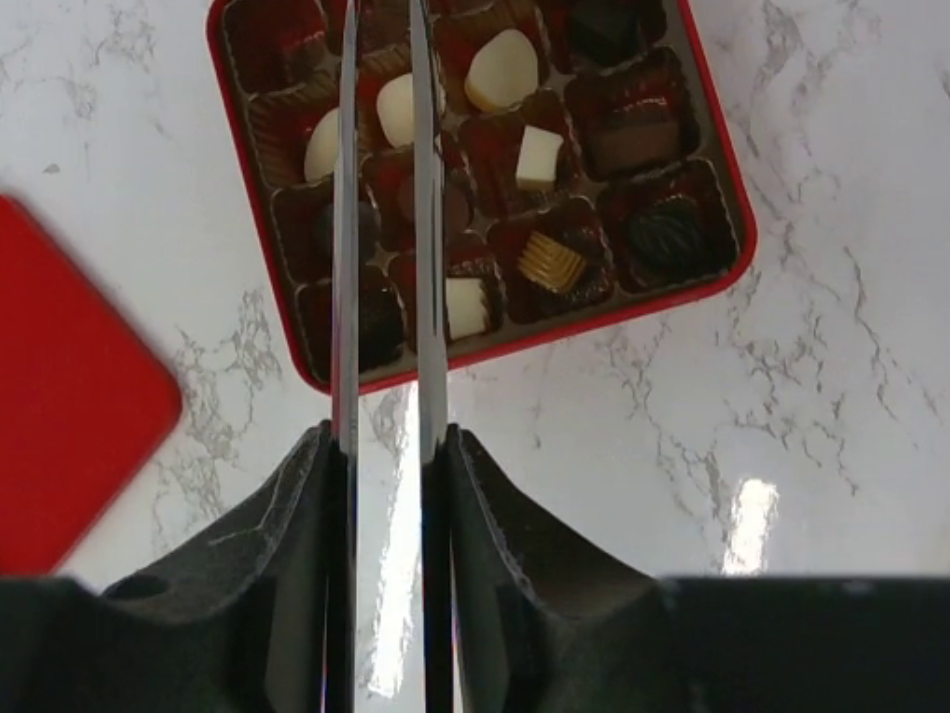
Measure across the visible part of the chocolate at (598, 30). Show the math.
Actual span ≈ 2.7 cm
Edges: (568, 30), (639, 30)
Span in pixels = 639 - 568 = 71 px
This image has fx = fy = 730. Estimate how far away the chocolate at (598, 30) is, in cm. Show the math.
Depth = focal length * actual span / span in pixels = 730 * 2.7 / 71 = 27.8 cm
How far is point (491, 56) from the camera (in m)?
0.304
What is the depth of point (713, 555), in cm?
30.8
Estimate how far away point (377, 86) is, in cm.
32.3
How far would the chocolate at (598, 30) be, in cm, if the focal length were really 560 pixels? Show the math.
Depth = focal length * actual span / span in pixels = 560 * 2.7 / 71 = 21.3 cm
